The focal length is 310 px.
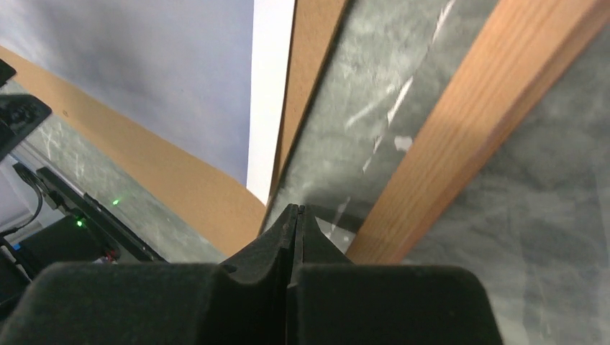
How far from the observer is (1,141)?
0.469 feet

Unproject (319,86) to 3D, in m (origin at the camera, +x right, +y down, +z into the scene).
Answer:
(0.003, -0.031, 0.116)

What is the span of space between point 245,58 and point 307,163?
5.0cm

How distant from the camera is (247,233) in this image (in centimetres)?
18.9

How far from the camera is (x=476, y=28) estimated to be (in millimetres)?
81

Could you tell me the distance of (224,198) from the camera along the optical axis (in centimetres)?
18.1

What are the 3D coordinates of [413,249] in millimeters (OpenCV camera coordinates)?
(43, 33, 131)

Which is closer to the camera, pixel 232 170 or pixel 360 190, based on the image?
pixel 360 190

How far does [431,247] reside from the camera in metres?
0.125

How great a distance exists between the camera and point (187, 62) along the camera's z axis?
5.45 inches

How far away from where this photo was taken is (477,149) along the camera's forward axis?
7.8 centimetres

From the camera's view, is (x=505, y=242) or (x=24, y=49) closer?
(x=505, y=242)

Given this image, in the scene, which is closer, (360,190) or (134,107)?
(360,190)

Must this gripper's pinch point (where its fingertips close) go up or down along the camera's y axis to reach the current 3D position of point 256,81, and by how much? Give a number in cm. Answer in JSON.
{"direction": "up", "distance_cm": 5.4}

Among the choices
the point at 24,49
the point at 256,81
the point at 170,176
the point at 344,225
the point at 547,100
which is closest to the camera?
the point at 547,100

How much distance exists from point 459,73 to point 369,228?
6.0 centimetres

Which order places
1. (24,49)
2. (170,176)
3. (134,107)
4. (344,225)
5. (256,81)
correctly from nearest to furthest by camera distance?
(256,81)
(344,225)
(134,107)
(170,176)
(24,49)

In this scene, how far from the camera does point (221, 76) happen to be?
132mm

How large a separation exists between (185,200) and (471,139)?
18.7 cm

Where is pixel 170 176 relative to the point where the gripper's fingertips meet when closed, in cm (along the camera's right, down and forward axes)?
(-8.6, -1.5, 5.6)

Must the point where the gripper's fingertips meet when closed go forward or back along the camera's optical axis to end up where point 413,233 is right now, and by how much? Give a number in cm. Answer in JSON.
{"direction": "back", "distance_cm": 4.6}

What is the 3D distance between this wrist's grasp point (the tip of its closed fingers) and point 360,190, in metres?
0.034

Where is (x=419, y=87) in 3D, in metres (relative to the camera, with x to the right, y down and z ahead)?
(0.034, -0.026, 0.096)

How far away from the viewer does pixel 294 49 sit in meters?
0.107

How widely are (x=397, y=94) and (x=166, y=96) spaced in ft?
0.391

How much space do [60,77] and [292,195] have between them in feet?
0.637

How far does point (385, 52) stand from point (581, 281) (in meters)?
0.096
